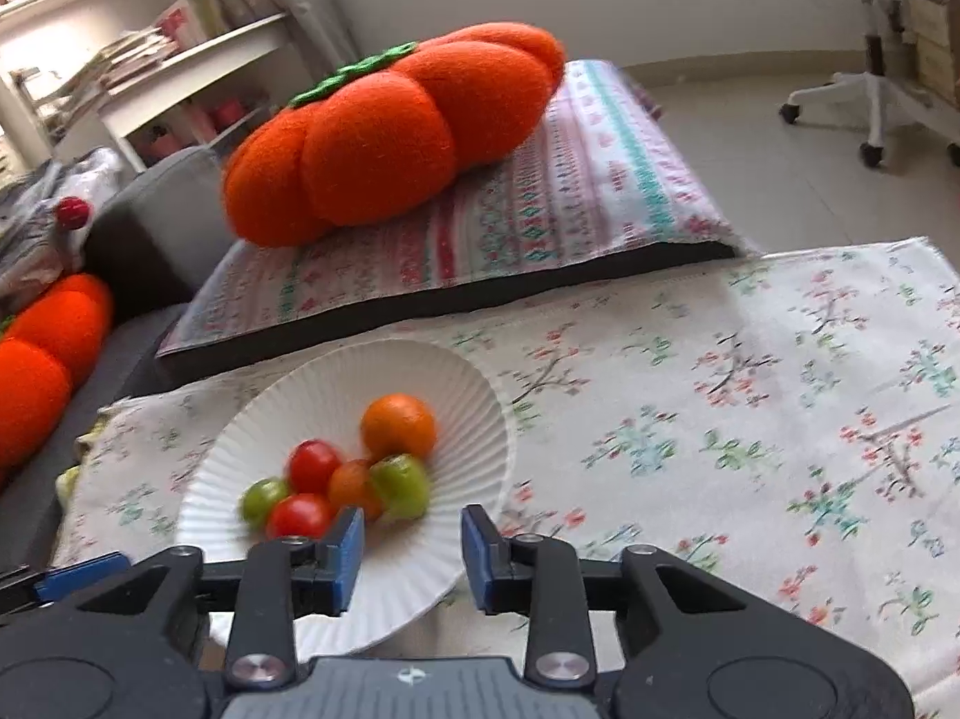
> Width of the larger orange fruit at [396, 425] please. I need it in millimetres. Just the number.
40
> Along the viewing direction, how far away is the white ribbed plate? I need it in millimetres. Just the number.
241
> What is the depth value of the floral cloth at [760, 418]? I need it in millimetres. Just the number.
231
